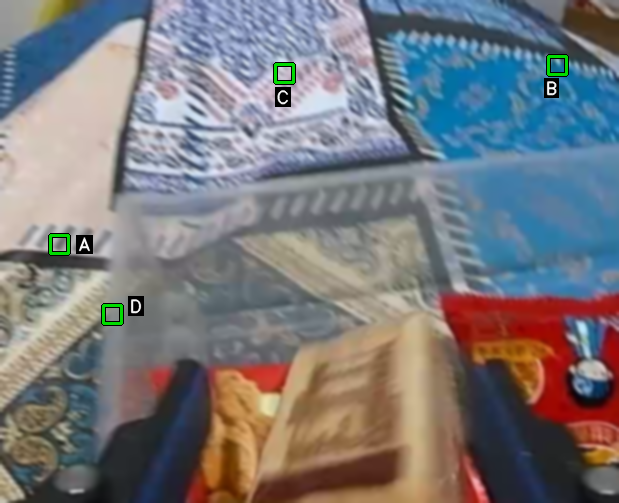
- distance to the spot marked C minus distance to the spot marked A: 8.7 cm.
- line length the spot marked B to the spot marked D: 39.6 cm.
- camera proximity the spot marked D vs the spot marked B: The spot marked D.
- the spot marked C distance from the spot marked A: 18.4 cm.
